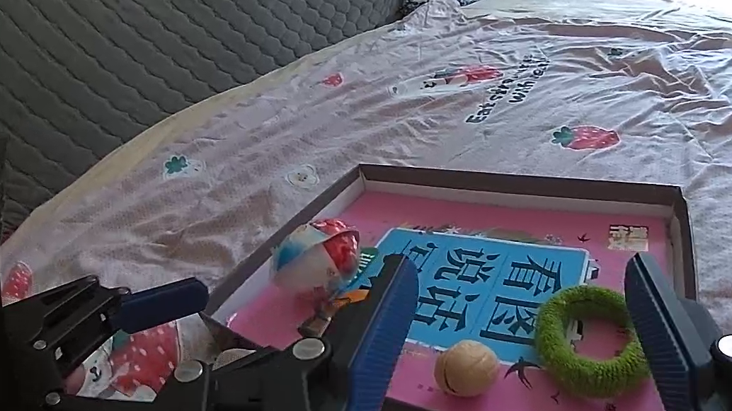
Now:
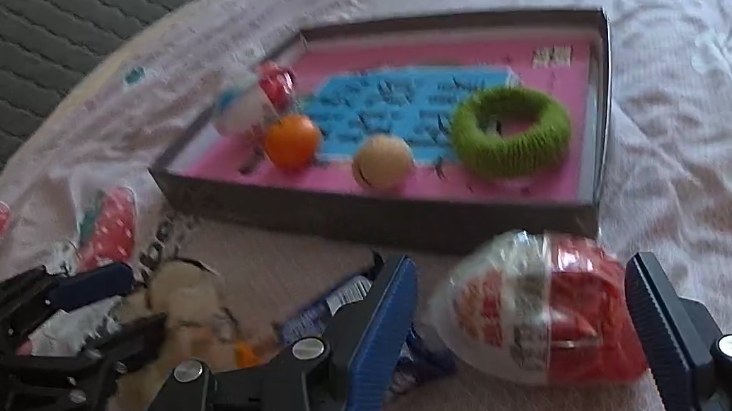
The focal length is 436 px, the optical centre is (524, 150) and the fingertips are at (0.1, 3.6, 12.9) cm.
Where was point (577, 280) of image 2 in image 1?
out of view
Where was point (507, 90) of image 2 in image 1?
[590, 291]
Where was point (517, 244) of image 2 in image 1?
out of view
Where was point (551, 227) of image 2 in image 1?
out of view
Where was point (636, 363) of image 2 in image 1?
out of view
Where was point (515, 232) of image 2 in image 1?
out of view
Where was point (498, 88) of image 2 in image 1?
[581, 285]
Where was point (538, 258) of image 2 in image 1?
out of view
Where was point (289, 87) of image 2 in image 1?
[354, 249]
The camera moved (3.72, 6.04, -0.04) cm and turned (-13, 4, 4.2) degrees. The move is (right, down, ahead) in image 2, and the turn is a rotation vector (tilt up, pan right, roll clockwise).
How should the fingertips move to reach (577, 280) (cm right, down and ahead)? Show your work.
In image 1: out of view, so can't triangulate
Depth by eye ~ 13.3 cm
Right of the camera ~ 1.7 cm
Down from the camera ~ 4.1 cm
From the fingertips = (right, down, depth) - fingertips = (1.7, 4.1, 13.3) - (0.1, 3.6, 12.9) = (1.6, 0.5, 0.4) cm
Between the fingers? yes
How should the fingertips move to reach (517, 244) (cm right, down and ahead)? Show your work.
In image 1: out of view, so can't triangulate
Depth by eye ~ 14.5 cm
Right of the camera = (x - centre x) * depth / focal length = (517 - 524) * 14.5 / 436 = -0.2 cm
Down from the camera = (y - centre y) * depth / focal length = (244 - 150) * 14.5 / 436 = 3.1 cm
From the fingertips = (right, down, depth) - fingertips = (-0.2, 3.1, 14.5) - (0.1, 3.6, 12.9) = (-0.3, -0.5, 1.6) cm
Between the fingers? no
